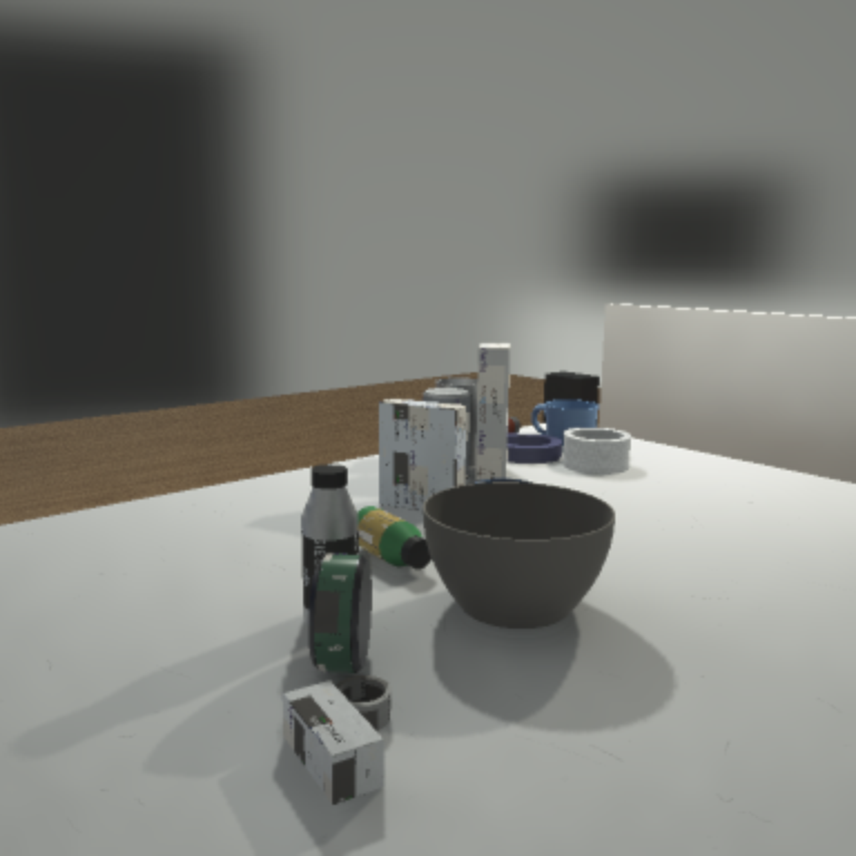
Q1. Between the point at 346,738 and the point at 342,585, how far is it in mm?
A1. 125

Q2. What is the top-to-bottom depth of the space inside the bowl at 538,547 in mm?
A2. 87

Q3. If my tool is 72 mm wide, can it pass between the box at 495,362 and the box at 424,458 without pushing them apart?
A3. yes

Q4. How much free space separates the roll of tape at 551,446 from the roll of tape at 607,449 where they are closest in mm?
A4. 11

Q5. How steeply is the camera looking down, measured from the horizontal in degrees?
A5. 12

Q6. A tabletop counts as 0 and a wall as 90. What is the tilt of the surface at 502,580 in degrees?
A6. 73

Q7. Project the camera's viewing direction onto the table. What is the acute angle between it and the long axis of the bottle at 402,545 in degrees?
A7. 36

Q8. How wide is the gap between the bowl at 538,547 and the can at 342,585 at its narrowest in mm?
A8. 64

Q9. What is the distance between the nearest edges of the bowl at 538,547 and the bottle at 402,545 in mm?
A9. 30

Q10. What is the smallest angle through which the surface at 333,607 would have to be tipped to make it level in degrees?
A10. 61

